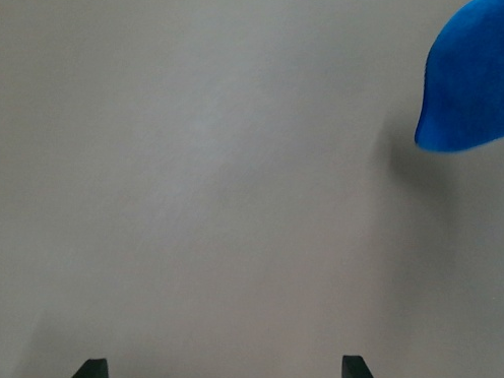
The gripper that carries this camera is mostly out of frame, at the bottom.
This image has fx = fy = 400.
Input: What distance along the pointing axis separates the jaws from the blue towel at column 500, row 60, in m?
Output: 0.118
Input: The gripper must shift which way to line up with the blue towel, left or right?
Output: right
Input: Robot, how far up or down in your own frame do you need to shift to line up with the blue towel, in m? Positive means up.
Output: +0.160
